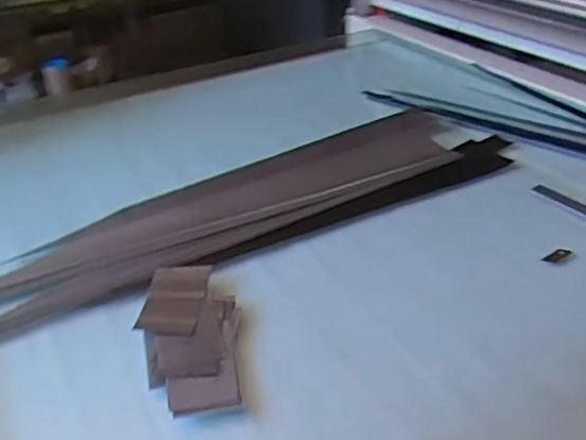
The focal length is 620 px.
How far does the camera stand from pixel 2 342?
29.16 inches

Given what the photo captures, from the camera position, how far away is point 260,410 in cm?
62.7

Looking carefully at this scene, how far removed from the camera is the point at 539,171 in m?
1.07

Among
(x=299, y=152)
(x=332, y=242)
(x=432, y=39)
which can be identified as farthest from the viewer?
(x=432, y=39)

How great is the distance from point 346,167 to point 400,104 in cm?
35.3

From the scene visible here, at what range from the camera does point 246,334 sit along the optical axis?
72.3 centimetres

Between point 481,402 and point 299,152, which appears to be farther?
point 299,152

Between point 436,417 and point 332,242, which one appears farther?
point 332,242

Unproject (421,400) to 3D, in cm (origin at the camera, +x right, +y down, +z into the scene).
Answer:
(13.5, 18.8, 64.6)

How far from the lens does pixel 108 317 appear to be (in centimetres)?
74.6

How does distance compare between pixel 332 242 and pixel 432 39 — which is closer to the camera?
pixel 332 242

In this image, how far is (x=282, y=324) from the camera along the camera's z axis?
2.426ft

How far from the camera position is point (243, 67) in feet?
5.48

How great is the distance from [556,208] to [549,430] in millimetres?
426

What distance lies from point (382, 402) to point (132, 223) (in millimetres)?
475

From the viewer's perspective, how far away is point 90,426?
0.63m

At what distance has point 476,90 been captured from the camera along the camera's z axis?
1.42m

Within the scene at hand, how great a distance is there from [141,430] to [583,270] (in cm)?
59.4

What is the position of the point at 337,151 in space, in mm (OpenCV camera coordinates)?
(81, -126, 1140)

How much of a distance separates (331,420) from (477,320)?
0.24 metres

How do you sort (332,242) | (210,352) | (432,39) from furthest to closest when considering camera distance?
1. (432,39)
2. (332,242)
3. (210,352)

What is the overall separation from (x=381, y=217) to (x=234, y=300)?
0.952 feet

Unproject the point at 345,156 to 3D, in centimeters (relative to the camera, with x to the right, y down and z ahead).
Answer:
(9.7, -11.7, 114.0)
